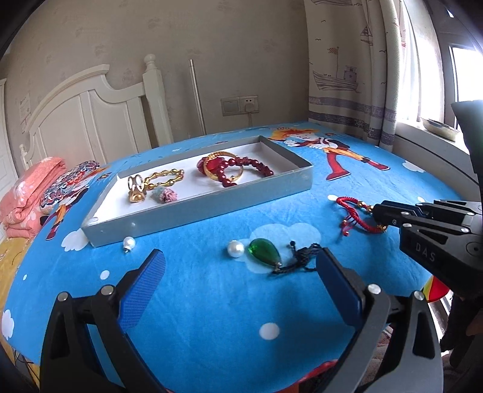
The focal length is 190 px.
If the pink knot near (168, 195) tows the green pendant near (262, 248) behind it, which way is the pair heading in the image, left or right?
Left.
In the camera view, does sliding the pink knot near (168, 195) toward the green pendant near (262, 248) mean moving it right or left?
Right.
